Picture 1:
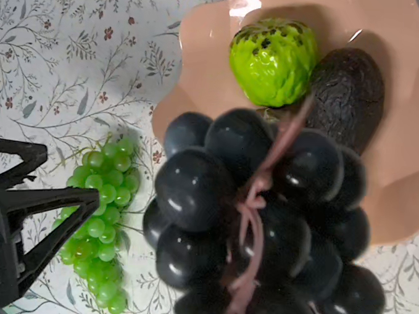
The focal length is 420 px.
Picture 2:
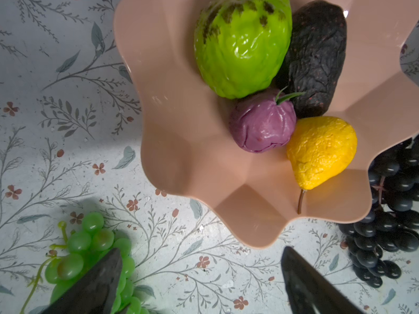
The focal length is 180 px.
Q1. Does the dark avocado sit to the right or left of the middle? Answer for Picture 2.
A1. right

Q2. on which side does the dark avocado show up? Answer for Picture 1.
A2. right

